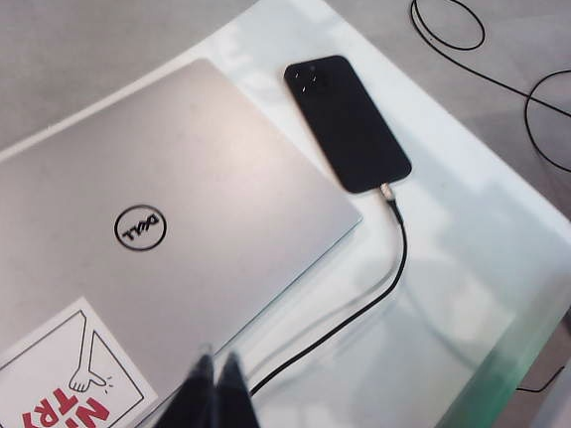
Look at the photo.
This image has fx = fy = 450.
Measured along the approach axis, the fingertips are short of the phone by 355 mm.
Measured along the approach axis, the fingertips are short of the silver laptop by 255 mm.
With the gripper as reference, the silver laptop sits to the left.
